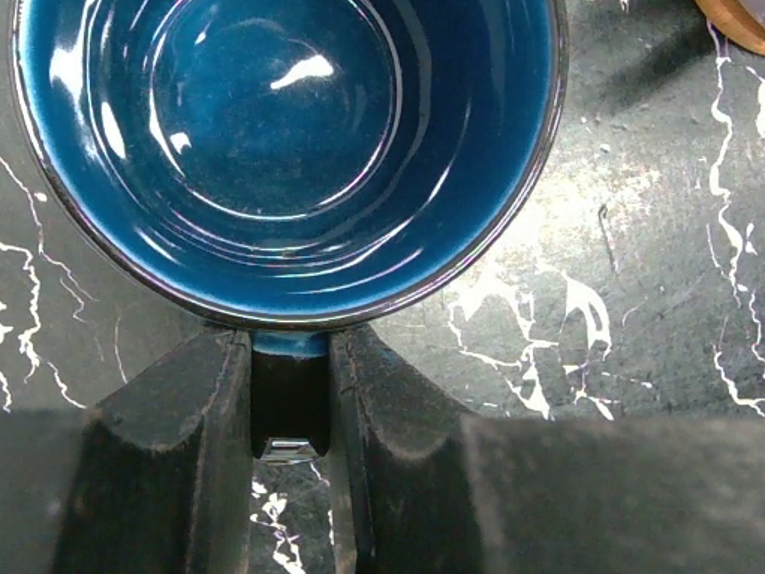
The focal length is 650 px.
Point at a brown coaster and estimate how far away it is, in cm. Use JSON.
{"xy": [720, 5], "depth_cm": 19.3}
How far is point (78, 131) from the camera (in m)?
0.116
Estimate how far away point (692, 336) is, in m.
0.218
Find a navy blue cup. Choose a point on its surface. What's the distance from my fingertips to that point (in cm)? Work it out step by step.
Where the fingertips would meet: pixel (290, 298), depth ≈ 14.9 cm
Navy blue cup: pixel (288, 18), depth ≈ 14.8 cm
Ahead = object depth - fingertip depth = 14.8 - 14.9 = -0.1 cm
Right of the fingertips ≈ -0.1 cm
Down from the fingertips ≈ -6.4 cm
Straight-line distance = √(ahead² + right² + down²) = √((-0.1)² + (-0.1)² + (-6.4)²) = 6.4 cm
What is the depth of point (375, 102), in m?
0.150
